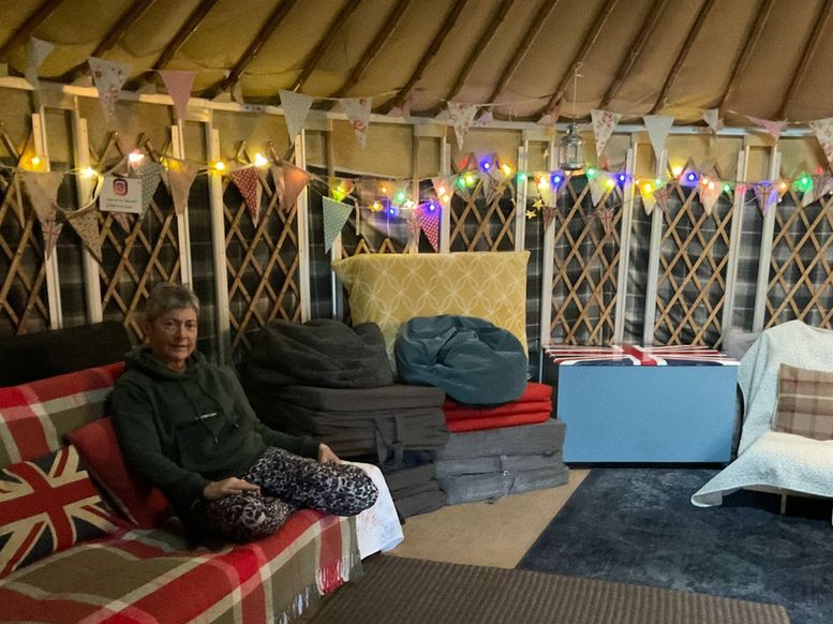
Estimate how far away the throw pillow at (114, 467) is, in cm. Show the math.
Endpoints: (84, 425), (157, 526)
Actual size ≈ 33.7 cm
Size in pixels = √((157 - 84)² + (526 - 425)²) = 125 px
Focal length ≈ 890 px
Distance = focal length × actual size / size in pixels = 890 × 33.7 / 125 = 239.9 cm
